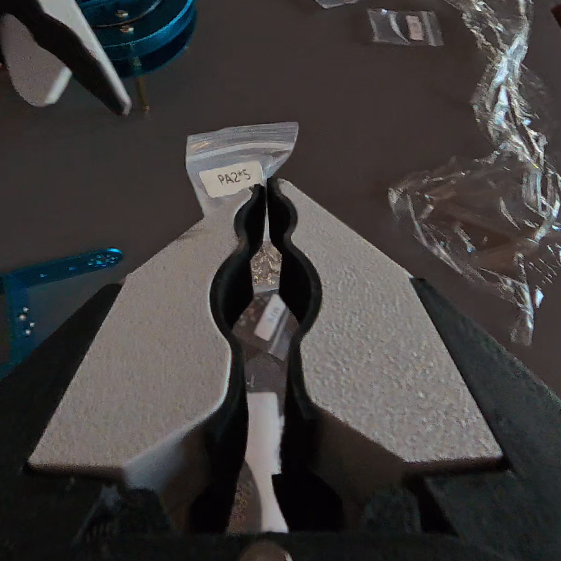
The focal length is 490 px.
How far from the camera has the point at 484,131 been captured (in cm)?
37.9

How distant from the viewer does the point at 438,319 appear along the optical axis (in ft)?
0.291

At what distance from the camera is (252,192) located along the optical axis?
0.404ft

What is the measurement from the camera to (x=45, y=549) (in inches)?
2.31

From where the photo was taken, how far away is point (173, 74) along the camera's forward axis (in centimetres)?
37.8

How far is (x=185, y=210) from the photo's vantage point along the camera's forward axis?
0.338 metres

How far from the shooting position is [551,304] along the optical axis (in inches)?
13.20

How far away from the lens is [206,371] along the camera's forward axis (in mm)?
79
